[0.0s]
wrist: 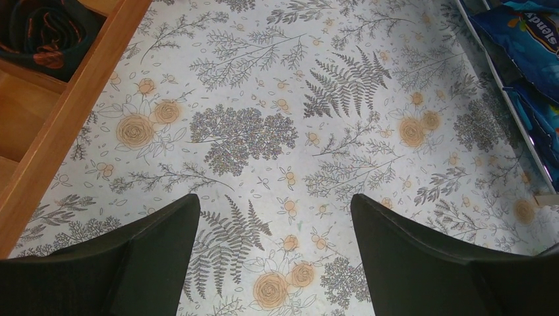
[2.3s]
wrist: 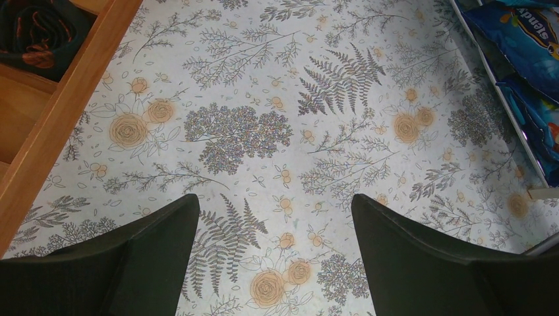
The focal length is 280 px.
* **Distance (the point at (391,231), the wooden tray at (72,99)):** 319 millimeters
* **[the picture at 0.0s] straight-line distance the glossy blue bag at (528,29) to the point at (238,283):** 537 millimeters
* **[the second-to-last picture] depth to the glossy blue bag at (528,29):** 413 millimeters
